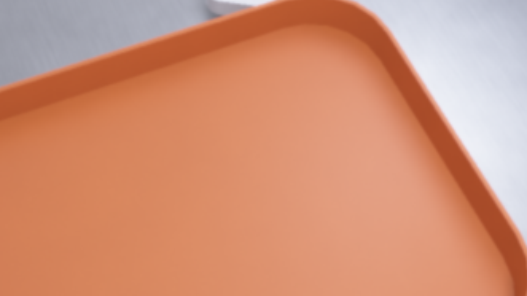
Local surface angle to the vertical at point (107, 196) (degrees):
90 deg
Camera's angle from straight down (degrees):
31 deg
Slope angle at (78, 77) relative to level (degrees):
90 deg
